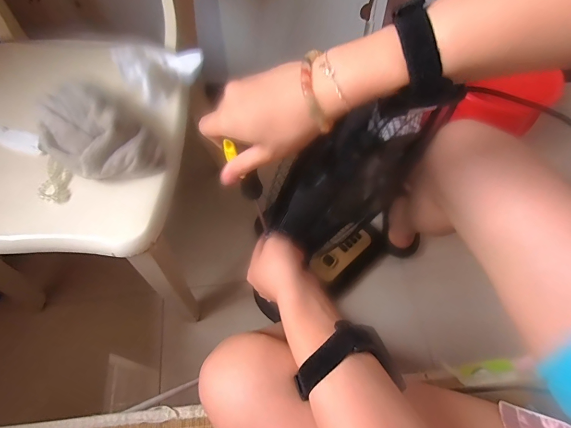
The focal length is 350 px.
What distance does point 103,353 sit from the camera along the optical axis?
0.818m

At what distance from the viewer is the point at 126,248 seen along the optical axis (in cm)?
42.8

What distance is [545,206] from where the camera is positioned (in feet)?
1.249

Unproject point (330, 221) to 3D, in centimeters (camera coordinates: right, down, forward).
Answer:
(9.9, 1.6, 76.7)

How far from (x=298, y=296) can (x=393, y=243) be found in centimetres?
57.9

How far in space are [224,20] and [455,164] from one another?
0.662 metres

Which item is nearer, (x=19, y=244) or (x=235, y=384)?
(x=235, y=384)

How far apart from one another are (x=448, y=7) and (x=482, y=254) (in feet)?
1.071

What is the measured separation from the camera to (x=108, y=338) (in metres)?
0.841

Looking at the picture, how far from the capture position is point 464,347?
819mm

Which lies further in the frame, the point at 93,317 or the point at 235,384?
the point at 93,317

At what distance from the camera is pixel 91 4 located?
790 mm

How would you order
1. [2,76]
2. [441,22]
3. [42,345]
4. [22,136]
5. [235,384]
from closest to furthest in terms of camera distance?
[441,22] → [235,384] → [22,136] → [2,76] → [42,345]

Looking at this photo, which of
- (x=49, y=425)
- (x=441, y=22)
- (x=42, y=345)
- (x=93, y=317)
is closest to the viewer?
(x=441, y=22)

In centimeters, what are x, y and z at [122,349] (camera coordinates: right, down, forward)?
(-39.7, 33.0, 84.5)

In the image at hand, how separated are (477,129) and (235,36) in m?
0.646

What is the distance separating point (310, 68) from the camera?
0.272 metres

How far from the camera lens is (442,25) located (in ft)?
0.734

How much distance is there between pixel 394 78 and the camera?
24.1 cm

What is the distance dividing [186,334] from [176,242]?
219 mm

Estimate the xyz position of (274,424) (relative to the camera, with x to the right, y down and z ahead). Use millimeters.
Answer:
(-9, 176, 290)

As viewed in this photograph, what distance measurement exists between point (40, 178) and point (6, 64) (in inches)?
10.33

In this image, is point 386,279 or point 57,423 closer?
point 57,423
